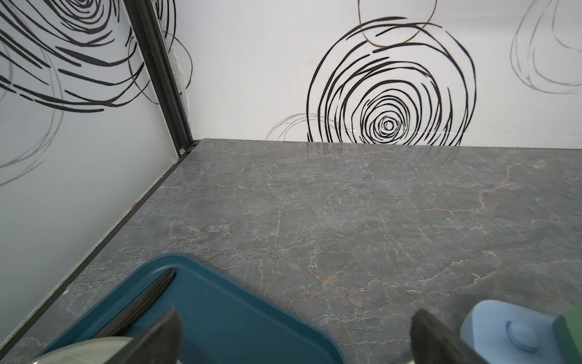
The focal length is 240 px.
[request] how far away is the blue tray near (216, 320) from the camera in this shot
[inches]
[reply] 8.3 inches
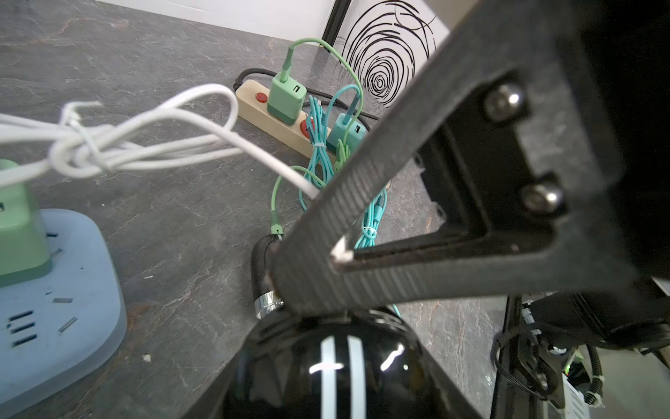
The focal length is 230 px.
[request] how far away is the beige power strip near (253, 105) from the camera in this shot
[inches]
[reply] 12.5 inches
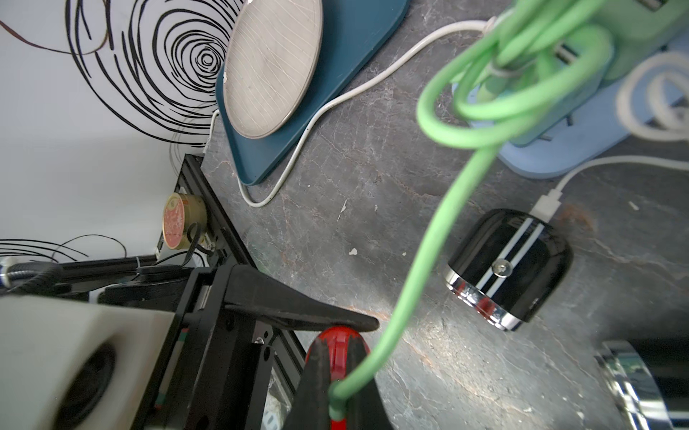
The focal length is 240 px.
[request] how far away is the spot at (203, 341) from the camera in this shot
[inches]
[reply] 4.4 inches
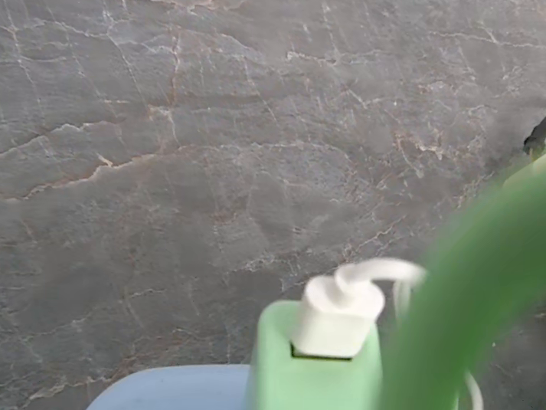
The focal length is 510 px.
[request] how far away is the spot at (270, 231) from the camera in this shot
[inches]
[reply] 10.1 inches
